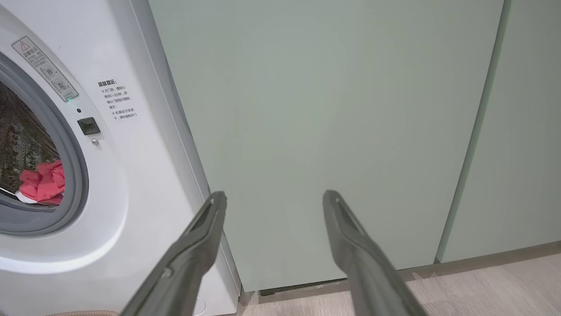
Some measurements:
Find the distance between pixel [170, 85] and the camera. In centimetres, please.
32.7 centimetres

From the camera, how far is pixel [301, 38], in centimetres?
30.6 centimetres

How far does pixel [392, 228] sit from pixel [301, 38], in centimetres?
37.3 centimetres

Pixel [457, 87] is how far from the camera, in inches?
13.9 inches

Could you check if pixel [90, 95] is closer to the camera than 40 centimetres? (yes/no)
yes

